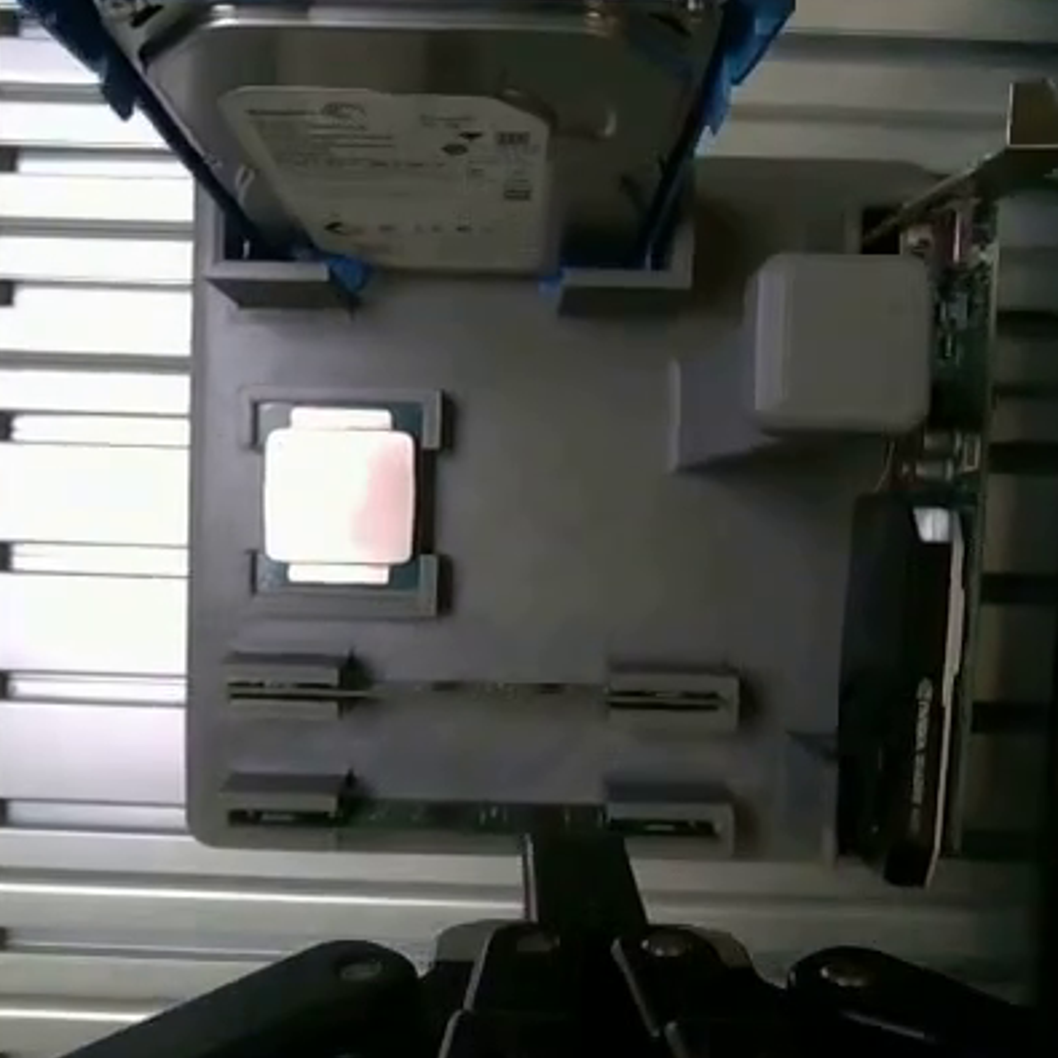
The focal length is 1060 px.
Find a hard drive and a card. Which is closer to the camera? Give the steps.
Hard drive: pixel (427, 137), depth ~ 20.5 cm
Card: pixel (898, 692), depth ~ 24.3 cm
Depths: 20.5 < 24.3
Closer to the camera: hard drive
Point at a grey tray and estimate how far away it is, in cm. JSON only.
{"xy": [523, 488], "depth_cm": 30.9}
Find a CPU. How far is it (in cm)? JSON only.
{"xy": [338, 496], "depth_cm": 29.7}
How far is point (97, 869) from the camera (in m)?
0.327
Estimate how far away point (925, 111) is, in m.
0.312
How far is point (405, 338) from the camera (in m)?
0.309
